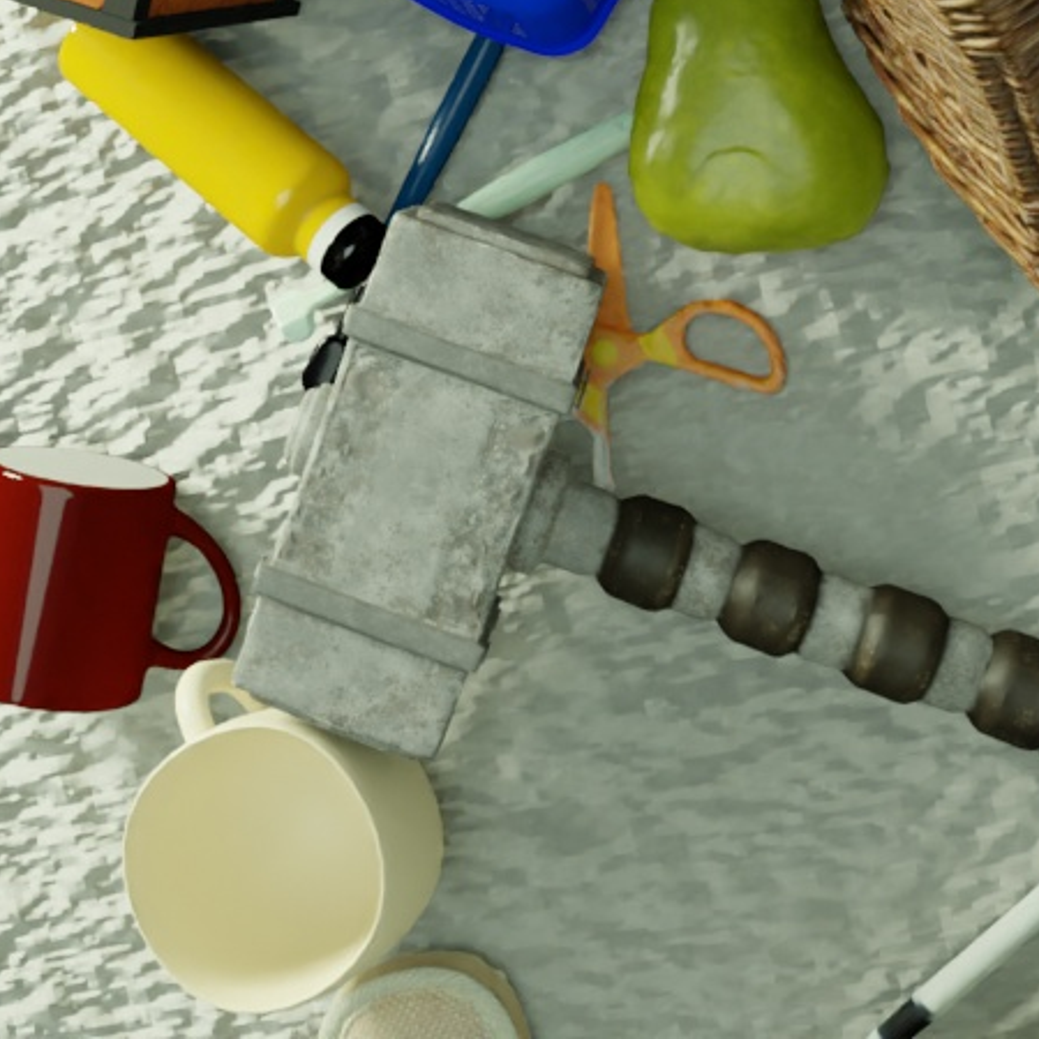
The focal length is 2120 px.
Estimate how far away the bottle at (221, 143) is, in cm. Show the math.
Opposite edges: (76, 27), (370, 271)
True size parallel to the image plane ~ 14.0 cm
Size in pixels = sqrt((370 - 76)**2 + (271 - 27)**2) = 382 px
Depth = focal length * true size / size in pixels = 2120 * 14.0 / 382 = 77.7 cm
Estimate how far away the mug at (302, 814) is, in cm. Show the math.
Opposite edges: (141, 784), (410, 930)
True size parallel to the image plane ~ 10.9 cm
Size in pixels = sqrt((410 - 141)**2 + (930 - 784)**2) = 306 px
Depth = focal length * true size / size in pixels = 2120 * 10.9 / 306 = 75.5 cm
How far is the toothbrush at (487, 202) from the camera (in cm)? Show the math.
Opposite edges: (271, 321), (629, 138)
True size parallel to the image plane ~ 14.6 cm
Size in pixels = sqrt((629 - 271)**2 + (321 - 138)**2) = 402 px
Depth = focal length * true size / size in pixels = 2120 * 14.6 / 402 = 77.0 cm
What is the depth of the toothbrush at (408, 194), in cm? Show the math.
Opposite edges: (490, 40), (314, 387)
True size parallel to the image plane ~ 14.4 cm
Size in pixels = sqrt((490 - 314)**2 + (387 - 40)**2) = 389 px
Depth = focal length * true size / size in pixels = 2120 * 14.4 / 389 = 78.5 cm
